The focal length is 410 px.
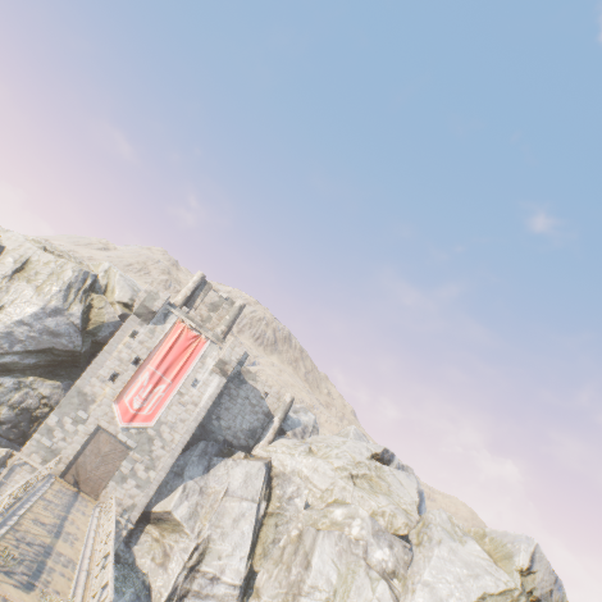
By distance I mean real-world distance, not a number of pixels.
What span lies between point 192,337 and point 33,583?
20.9 m

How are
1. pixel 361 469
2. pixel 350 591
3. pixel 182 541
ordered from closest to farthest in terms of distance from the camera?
pixel 350 591
pixel 182 541
pixel 361 469

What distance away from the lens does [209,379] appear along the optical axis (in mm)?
31629

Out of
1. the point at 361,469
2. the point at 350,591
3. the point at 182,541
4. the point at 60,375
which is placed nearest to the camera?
the point at 350,591

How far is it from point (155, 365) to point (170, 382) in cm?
172

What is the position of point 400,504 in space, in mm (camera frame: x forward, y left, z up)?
(32040, -7358, -15559)

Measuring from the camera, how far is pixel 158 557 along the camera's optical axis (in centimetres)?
2643

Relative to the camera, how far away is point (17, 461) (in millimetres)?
24941

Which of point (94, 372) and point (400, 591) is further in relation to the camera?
point (94, 372)

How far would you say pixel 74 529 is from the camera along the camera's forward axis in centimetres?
1839

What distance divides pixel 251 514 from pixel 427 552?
11.7 m

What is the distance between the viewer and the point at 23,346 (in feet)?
88.4

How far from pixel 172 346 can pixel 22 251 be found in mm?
14997

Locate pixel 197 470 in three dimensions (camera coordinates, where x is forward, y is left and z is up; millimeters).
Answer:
(30960, 8101, -13219)

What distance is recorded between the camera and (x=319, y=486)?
105 ft

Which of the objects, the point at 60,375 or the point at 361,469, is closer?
the point at 60,375

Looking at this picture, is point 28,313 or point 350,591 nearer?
point 350,591

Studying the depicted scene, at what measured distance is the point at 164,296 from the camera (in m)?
31.3

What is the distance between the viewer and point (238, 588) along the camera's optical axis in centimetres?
2552

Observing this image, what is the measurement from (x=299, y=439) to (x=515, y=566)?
1700cm

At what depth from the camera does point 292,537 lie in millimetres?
28786

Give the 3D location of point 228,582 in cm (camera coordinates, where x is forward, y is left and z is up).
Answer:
(2573, 474, -1804)

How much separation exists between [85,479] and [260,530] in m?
12.8
